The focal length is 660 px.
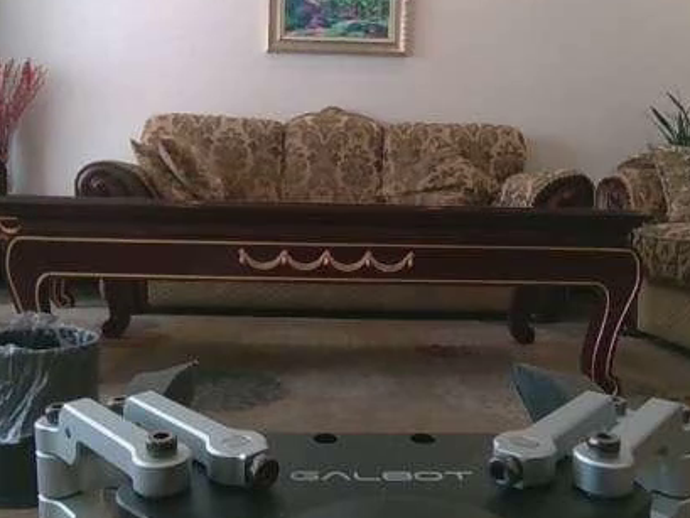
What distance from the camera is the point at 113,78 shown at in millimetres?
3656

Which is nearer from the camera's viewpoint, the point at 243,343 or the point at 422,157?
the point at 243,343

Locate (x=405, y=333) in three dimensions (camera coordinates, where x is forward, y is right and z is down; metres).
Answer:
(2.621, 0.236, 0.288)

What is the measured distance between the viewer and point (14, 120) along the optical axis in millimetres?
3528

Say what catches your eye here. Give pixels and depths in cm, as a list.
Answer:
- bin [21,404]: 107.0 cm

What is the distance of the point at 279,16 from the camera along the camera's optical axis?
366.9 centimetres

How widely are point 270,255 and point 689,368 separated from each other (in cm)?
141.5

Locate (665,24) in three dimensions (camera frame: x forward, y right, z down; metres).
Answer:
(3.777, 1.848, -1.356)

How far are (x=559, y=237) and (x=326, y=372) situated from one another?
2.575ft

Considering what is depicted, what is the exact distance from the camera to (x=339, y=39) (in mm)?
3700

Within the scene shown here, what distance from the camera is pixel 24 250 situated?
1.682 metres

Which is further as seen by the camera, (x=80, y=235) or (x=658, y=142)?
(x=658, y=142)

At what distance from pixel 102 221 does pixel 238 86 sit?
2.202m

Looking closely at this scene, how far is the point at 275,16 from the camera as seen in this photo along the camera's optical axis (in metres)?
3.665

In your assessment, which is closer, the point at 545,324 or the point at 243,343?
the point at 243,343

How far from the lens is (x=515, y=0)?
3730 mm

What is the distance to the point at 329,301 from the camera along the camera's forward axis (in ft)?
9.329

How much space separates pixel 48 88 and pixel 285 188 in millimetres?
1517
